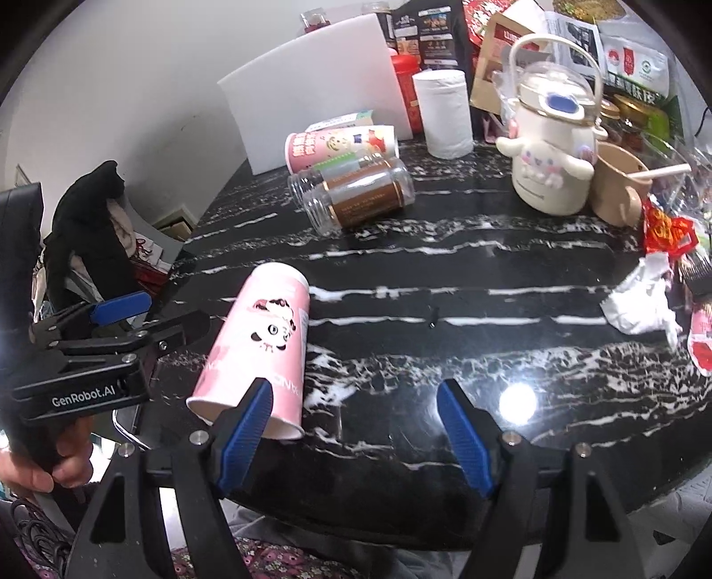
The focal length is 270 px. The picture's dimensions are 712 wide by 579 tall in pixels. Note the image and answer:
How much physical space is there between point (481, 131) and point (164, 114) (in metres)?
0.918

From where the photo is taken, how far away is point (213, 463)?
66 mm

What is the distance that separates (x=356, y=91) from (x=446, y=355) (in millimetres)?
435

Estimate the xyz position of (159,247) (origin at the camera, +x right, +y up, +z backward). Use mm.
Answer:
(-770, 239, -864)

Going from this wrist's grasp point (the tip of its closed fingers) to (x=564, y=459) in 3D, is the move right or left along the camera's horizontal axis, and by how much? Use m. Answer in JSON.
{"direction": "right", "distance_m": 0.067}

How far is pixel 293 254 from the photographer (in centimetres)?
32.9

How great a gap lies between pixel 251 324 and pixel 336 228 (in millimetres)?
167

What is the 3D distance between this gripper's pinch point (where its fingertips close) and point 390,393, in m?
0.085

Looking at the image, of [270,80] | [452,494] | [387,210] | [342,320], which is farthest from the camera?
[270,80]

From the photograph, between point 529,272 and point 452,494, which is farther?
point 529,272

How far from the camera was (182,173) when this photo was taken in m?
0.772

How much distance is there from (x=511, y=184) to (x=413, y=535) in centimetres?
38.7

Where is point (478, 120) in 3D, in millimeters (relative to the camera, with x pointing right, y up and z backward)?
(210, 315, -346)

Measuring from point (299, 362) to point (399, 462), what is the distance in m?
0.105

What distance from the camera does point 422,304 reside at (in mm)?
237

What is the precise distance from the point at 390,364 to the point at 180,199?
3.599 feet

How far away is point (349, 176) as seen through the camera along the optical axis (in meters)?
0.281

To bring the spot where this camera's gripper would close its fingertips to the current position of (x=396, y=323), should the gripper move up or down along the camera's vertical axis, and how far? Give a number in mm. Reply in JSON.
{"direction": "up", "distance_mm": 23}

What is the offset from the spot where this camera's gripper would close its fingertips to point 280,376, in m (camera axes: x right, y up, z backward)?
(-0.050, -0.009, -0.044)

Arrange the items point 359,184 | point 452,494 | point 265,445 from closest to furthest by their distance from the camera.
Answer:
point 452,494 < point 265,445 < point 359,184

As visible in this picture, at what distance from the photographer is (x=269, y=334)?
7.41 inches

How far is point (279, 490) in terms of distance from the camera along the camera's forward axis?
0.599 feet

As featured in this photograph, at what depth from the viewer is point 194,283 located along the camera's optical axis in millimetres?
377

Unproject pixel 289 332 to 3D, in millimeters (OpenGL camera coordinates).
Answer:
(-48, -18, -201)

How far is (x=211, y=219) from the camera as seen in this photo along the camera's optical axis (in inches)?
19.21

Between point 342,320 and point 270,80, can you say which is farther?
point 270,80
